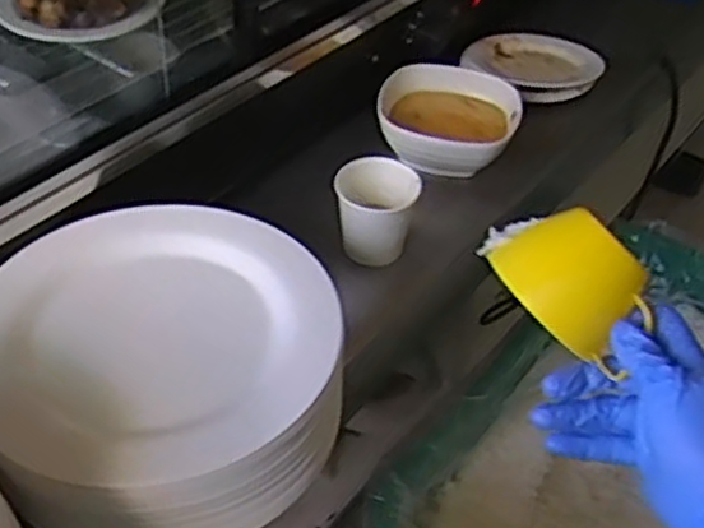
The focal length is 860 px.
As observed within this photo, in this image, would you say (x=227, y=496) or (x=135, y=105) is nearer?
(x=227, y=496)

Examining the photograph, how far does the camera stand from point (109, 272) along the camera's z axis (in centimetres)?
61.3

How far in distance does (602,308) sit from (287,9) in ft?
1.941

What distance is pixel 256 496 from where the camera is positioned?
0.528 metres

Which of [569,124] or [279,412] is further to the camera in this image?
[569,124]

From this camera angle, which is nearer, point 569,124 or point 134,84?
point 134,84

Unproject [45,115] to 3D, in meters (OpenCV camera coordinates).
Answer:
(-0.264, -0.128, 0.734)

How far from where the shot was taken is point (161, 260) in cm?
62.3

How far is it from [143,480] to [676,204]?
2.074 m

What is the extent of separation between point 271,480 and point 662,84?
781 millimetres

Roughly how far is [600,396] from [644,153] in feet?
2.599

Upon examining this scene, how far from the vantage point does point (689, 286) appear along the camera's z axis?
0.978 meters

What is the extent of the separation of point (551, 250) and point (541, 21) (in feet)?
2.209

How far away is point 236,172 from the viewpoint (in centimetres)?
83.4

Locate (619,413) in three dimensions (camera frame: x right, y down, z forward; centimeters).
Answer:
(15.5, 8.7, 51.0)

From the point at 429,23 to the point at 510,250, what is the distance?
1.560 ft

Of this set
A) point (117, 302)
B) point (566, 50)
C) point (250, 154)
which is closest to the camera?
point (117, 302)

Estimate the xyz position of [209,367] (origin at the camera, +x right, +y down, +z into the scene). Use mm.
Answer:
(-94, 68, 564)

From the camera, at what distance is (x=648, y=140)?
1.202 m

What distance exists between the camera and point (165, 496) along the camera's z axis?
19.12 inches

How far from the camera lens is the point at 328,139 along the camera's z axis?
839 mm

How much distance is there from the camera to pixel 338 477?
111.3cm

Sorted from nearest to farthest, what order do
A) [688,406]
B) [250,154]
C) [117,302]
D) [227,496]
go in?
1. [688,406]
2. [227,496]
3. [117,302]
4. [250,154]
